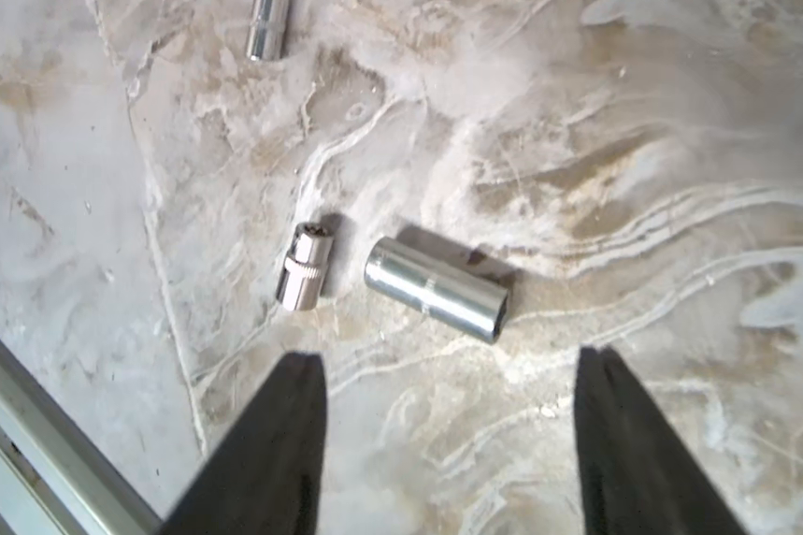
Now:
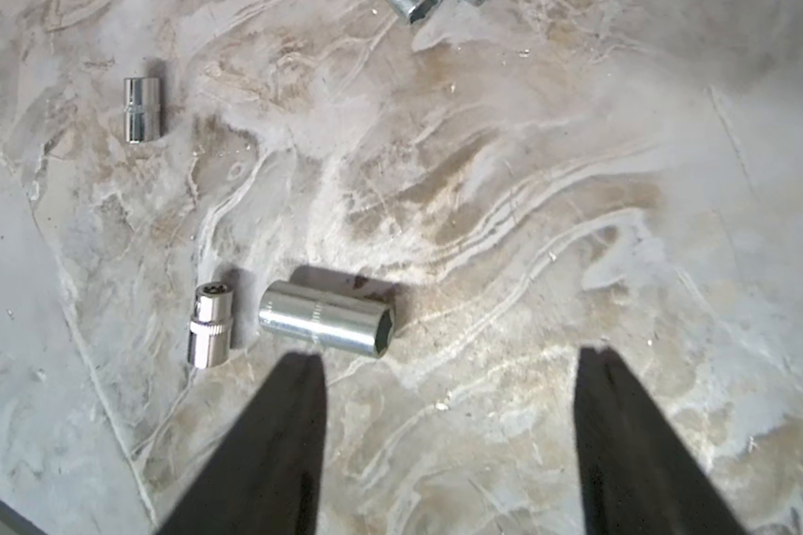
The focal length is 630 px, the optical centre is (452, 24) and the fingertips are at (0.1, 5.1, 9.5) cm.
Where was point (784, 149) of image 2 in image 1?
out of view
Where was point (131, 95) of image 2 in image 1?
[259, 10]
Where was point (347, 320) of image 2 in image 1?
[463, 296]
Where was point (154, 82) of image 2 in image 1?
[284, 1]
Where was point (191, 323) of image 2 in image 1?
[286, 259]
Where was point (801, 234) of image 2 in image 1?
out of view
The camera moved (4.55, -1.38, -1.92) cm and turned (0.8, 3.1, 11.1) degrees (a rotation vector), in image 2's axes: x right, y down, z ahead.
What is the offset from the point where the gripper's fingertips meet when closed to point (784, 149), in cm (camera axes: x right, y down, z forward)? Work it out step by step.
Match in image 1: out of view, so can't triangulate
Depth by eye ≈ 18.6 cm
Right of the camera ≈ 9.8 cm
Down from the camera ≈ 3.4 cm
Offset = (right, down, depth) - fingertips = (9.8, 3.4, 18.6) - (0.1, 5.1, 9.5) = (9.7, -1.7, 9.1) cm
Would closing now pinch that exact spot? no
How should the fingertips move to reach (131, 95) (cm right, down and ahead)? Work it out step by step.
Match in image 1: (259, 10)
Lens distortion: small
With the camera's turn undone = (259, 10) rotated by (-0.8, -3.1, -11.1) degrees = (223, 60)
Disparity in x = 223 - 131 = 92 px
Pixels from centre = 223 - 452 = -229 px
Depth = (focal length * move right - pixels from centre * move ahead) / disparity = (630 * 4.55 - (-229) * (-1.92)) / 92 = (2866.5 - 439.68) / 92 = 2426.82 / 92 = 26.4 cm
Right of the camera ≈ -13.5 cm
Down from the camera ≈ 2.8 cm
Offset = (right, down, depth) - fingertips = (-13.5, 2.8, 26.4) - (0.1, 5.1, 9.5) = (-13.6, -2.3, 16.9) cm
Would closing now pinch that exact spot? no
